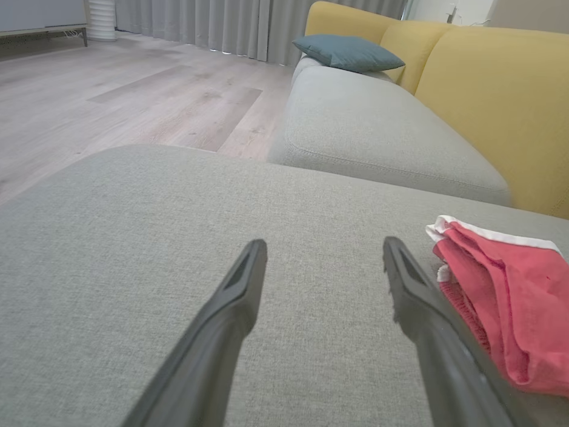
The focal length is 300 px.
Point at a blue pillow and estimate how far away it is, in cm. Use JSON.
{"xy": [348, 51], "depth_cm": 154.0}
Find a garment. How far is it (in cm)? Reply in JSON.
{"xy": [517, 293], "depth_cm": 19.1}
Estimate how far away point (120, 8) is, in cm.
303.7
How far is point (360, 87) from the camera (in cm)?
109.5
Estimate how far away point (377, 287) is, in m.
0.254
